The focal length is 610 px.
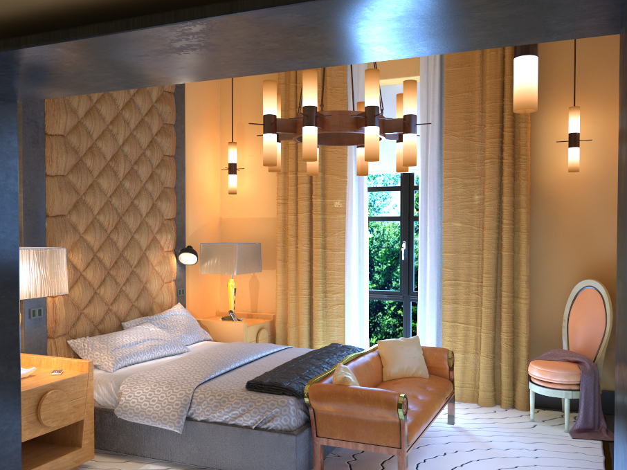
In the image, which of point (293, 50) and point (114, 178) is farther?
point (114, 178)

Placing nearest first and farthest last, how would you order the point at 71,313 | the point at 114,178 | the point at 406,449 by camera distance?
1. the point at 406,449
2. the point at 71,313
3. the point at 114,178

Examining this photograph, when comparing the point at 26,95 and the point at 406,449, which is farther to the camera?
the point at 406,449

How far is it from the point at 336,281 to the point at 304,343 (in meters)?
0.70

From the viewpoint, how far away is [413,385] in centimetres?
446

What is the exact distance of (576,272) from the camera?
5.24 meters

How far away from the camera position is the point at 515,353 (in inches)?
209

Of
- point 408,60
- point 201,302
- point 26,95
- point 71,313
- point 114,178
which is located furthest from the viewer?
point 201,302

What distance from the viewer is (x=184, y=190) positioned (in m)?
5.97

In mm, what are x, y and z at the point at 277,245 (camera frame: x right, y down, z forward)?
(-364, 105, 6152)

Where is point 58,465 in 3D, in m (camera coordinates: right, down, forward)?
(-1.54, 1.39, 3.69)

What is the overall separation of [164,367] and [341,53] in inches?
117

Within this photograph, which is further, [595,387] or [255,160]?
[255,160]

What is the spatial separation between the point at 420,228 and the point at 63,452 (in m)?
3.47

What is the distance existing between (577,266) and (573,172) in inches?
31.6

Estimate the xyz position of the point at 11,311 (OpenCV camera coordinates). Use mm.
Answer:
(-1351, 341, 2751)

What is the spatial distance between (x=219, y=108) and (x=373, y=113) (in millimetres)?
3409

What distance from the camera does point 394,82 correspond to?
5998 mm

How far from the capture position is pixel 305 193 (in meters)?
6.01

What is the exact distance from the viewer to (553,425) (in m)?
4.79

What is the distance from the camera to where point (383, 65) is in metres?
5.92

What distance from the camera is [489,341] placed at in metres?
5.30

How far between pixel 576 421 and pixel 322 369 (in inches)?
79.8
